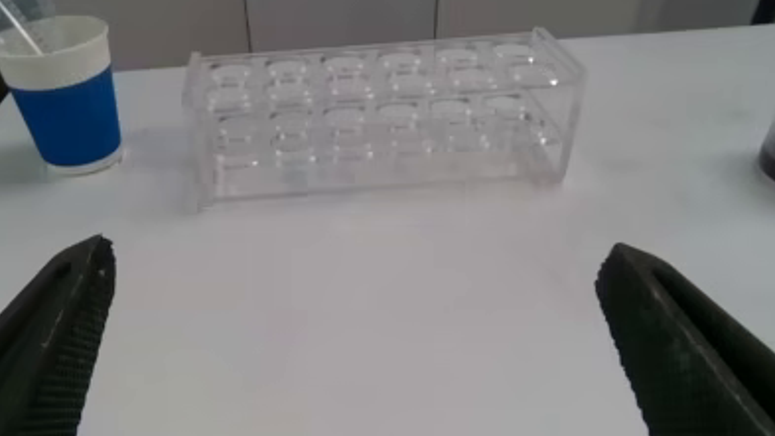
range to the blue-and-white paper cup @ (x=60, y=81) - 41 centimetres
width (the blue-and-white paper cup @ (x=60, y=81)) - 6 centimetres
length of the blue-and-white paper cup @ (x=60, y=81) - 11 centimetres
